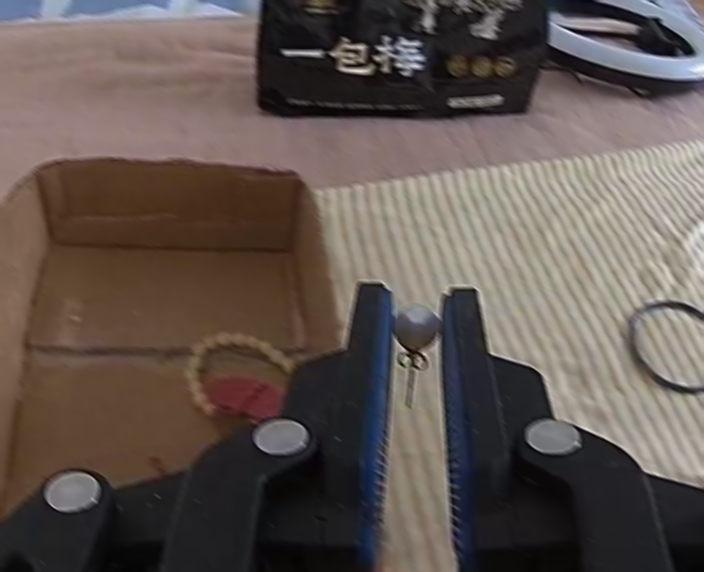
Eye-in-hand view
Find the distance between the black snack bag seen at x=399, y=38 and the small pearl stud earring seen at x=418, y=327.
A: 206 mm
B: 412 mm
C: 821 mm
B
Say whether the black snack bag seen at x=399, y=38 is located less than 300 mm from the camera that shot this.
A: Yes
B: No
B
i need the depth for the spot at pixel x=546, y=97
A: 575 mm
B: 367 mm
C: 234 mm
A
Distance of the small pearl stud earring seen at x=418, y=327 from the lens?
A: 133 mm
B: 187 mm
A
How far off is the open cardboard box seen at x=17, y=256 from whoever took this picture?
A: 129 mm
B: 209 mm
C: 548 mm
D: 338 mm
D
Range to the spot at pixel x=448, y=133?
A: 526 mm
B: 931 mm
A
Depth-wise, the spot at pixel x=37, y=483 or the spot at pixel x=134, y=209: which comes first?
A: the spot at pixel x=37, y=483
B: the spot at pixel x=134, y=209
A
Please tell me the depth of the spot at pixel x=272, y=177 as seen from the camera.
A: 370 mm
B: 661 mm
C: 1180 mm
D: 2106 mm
A
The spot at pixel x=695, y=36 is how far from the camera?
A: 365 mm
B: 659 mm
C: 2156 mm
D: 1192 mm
B
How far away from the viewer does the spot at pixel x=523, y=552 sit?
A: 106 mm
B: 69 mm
B
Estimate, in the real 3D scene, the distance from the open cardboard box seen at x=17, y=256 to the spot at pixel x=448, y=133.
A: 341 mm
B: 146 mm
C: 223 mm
A
